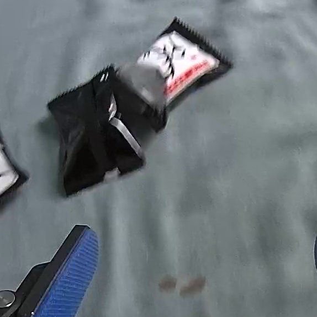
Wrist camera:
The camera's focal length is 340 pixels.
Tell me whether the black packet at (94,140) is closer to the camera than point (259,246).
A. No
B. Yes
A
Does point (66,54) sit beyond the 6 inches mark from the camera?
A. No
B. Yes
B
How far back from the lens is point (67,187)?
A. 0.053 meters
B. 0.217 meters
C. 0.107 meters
B
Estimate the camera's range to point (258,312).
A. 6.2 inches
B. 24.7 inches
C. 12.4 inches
A
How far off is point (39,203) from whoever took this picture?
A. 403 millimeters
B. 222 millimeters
B
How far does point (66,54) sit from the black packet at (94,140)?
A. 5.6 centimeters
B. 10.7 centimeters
B
